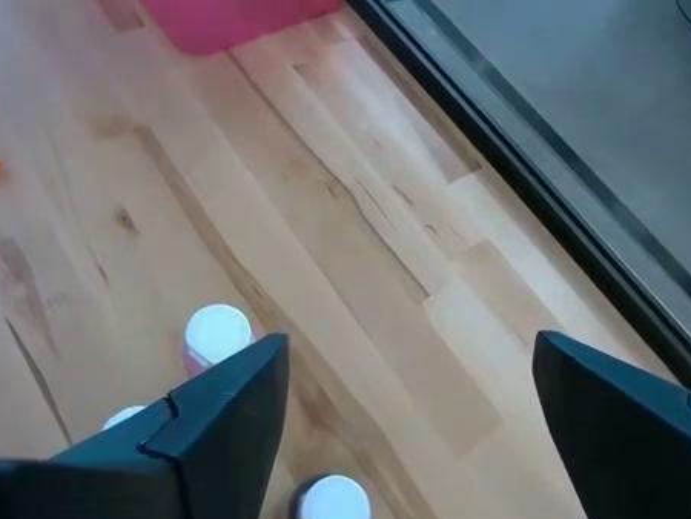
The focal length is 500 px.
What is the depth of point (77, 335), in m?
0.29
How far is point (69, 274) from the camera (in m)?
0.30
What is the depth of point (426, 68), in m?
0.44
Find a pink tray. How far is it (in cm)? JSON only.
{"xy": [206, 25], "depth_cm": 41.1}
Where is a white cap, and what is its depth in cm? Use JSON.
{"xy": [333, 507], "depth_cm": 19.1}
